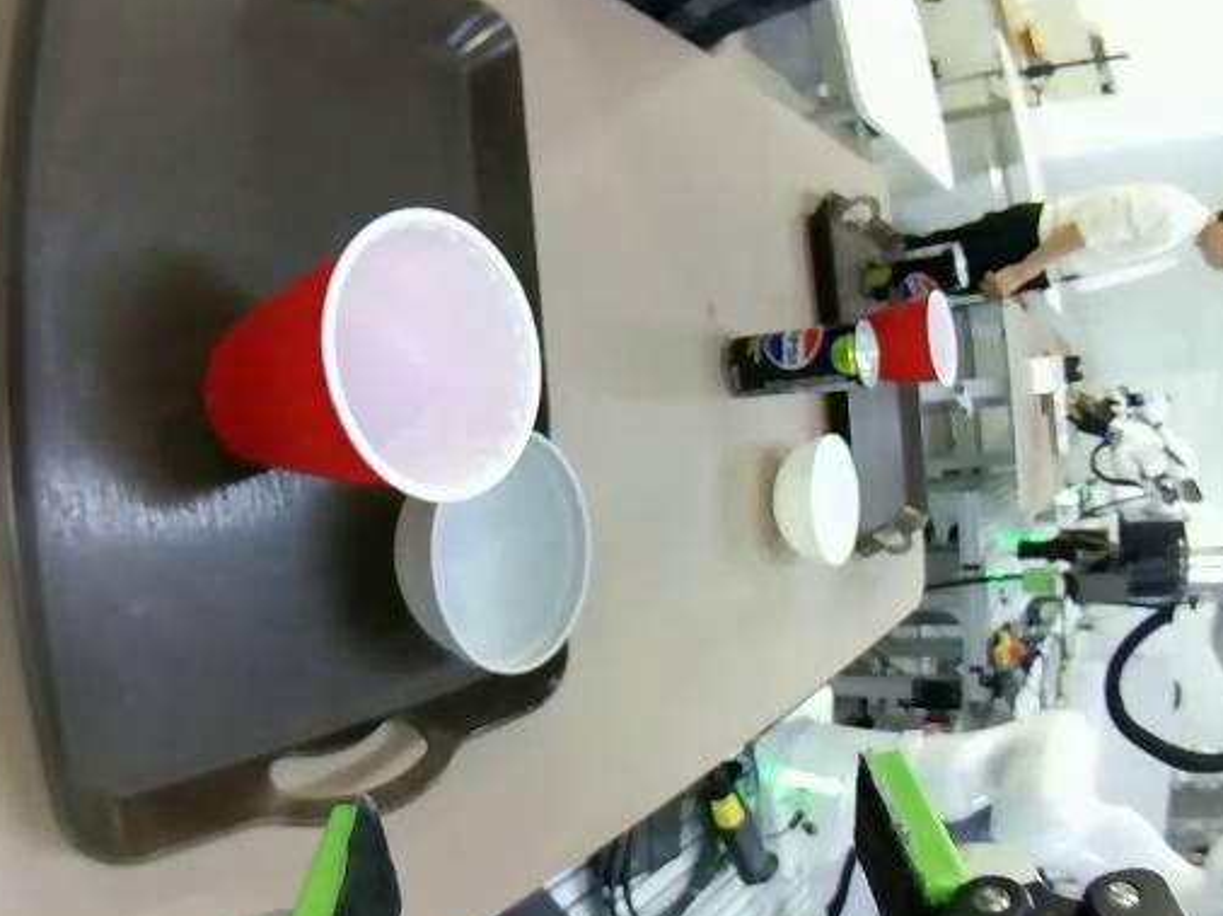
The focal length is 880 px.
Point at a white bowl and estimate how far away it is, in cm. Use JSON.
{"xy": [494, 566], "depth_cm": 44.2}
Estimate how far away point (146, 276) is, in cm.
32.5
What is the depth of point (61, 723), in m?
0.286
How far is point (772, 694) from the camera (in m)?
0.751
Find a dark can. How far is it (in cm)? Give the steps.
Pixel: (801, 358)
Endpoints: (799, 329), (805, 389)
Size in the image = √((805 - 799)² + (389 - 329)²) = 60 px
Actual size ≈ 4.8 cm
Distance = focal length × actual size / size in the image = 880 × 4.8 / 60 = 70.4 cm
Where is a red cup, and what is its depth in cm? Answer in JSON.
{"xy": [917, 341], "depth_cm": 64.0}
